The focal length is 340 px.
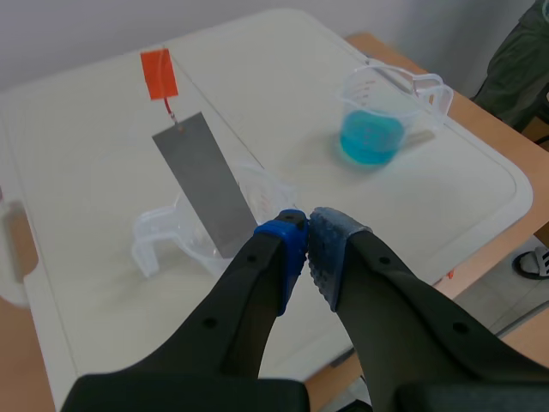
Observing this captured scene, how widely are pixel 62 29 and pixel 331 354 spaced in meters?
0.687

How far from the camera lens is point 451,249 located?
0.351 m

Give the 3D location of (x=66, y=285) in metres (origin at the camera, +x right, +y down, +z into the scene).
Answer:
(-0.198, 0.068, 0.314)

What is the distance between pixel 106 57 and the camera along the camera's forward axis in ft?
2.174

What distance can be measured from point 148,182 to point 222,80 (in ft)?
0.675

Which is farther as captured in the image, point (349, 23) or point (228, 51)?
point (349, 23)

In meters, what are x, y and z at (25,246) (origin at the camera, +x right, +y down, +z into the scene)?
(-0.258, 0.035, 0.342)

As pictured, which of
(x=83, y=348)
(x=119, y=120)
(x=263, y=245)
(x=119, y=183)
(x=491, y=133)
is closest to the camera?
(x=263, y=245)

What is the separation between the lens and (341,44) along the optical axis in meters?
0.562

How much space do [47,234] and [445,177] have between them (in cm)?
45.0

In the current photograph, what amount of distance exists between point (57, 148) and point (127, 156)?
3.49 inches

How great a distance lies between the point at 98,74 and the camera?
19.52 inches

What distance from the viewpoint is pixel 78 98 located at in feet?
1.528

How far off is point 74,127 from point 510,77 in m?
1.208

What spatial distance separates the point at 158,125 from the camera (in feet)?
1.450

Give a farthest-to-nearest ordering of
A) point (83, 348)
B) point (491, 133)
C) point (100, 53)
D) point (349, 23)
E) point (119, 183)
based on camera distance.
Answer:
point (349, 23) → point (491, 133) → point (100, 53) → point (119, 183) → point (83, 348)

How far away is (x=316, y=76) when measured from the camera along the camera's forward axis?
1.675ft

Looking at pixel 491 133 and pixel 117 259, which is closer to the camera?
pixel 117 259

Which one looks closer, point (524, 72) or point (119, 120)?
point (119, 120)

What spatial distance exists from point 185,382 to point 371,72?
429mm

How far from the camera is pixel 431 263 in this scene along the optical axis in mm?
342

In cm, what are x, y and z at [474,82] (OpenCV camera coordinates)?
(102.3, -67.3, 172.7)

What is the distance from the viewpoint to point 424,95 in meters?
0.400
